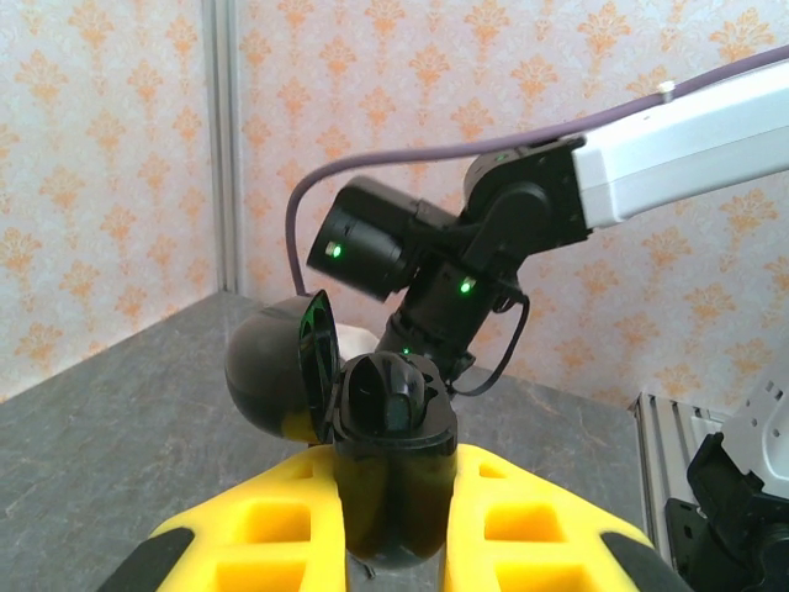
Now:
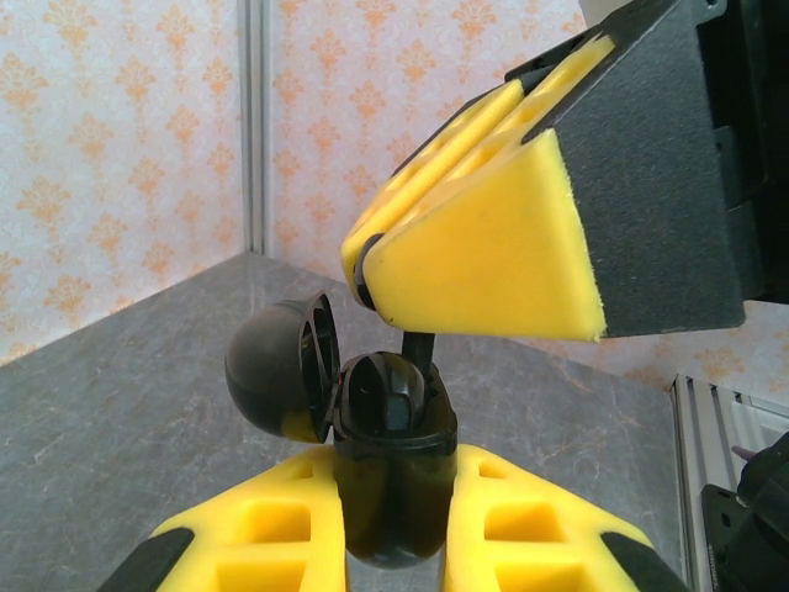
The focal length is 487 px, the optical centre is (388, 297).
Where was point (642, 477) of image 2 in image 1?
[609, 495]
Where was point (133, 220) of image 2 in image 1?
[106, 265]
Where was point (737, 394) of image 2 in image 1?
[697, 408]
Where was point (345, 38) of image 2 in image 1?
[310, 86]
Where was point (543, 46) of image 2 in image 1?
[494, 91]
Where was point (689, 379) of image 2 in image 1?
[652, 397]
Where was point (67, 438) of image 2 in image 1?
[39, 489]
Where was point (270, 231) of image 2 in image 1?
[243, 269]
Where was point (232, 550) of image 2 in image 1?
on the gripper
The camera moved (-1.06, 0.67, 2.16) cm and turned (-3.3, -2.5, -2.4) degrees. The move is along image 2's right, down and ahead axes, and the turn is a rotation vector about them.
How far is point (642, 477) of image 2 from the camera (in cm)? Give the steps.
Same point in image 1: (609, 495)
Lens distortion: small
Without the rotation = (609, 495) rotated by (3.3, 2.5, 2.4) degrees = (622, 476)
Shift in x = 622 − 642 = -20 px
Pixels from centre = 622 − 388 = 234 px
Depth = (focal length × move right − pixels from centre × move ahead) ÷ shift = (487 × (-1.06) − 234 × 2.16) ÷ (-20) = (-516.22 − 505.44) ÷ (-20) = -1021.66 ÷ (-20) = 51.1 cm
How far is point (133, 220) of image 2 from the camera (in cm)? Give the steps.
Same point in image 1: (106, 265)
Lens distortion: small
Without the rotation = (106, 265) rotated by (3.3, 2.5, 2.4) degrees = (134, 227)
Shift in y = 227 − 220 = 7 px, too small to triangulate
Depth by eye ≈ 67.1 cm
